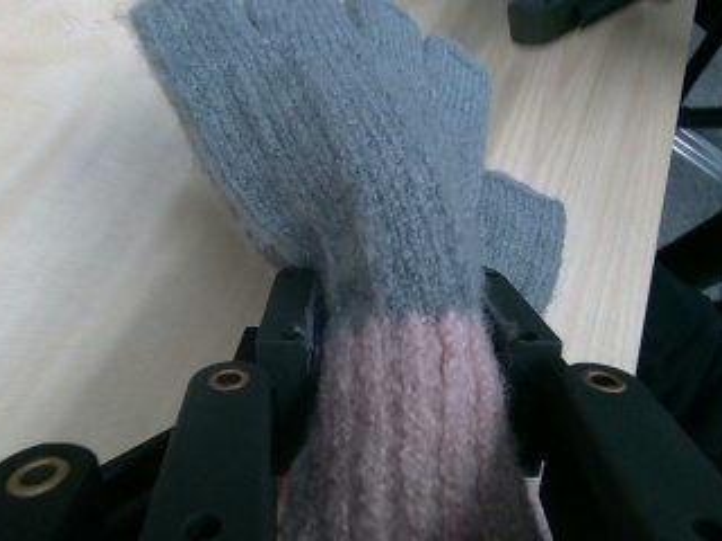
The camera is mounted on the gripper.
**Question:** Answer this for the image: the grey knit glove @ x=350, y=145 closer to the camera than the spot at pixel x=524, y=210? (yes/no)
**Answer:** yes

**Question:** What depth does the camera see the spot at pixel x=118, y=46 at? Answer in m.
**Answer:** Somewhere near 0.166 m.

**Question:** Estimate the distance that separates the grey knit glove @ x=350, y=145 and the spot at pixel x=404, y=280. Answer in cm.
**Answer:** Around 2.7 cm, point to point.

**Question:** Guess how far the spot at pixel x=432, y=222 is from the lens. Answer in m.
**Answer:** Close to 0.085 m.

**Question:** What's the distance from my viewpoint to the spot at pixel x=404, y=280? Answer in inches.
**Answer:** That's 3.2 in.

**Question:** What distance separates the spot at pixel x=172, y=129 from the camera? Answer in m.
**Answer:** That's 0.163 m.

